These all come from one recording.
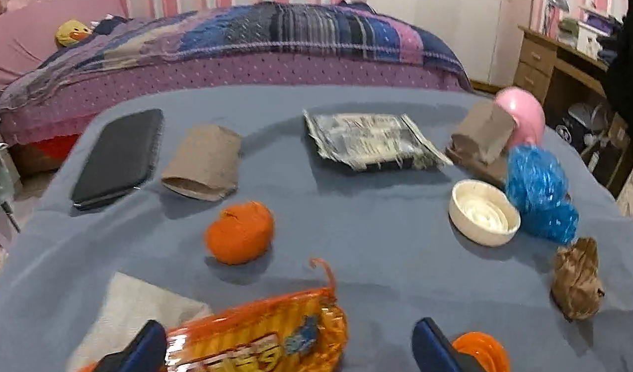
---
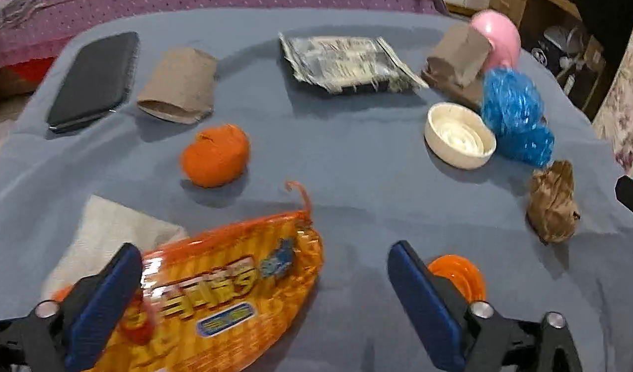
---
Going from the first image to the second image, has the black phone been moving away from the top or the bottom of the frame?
The bottom.

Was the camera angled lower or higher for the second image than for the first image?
Lower.

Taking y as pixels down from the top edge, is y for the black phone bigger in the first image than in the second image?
Yes.

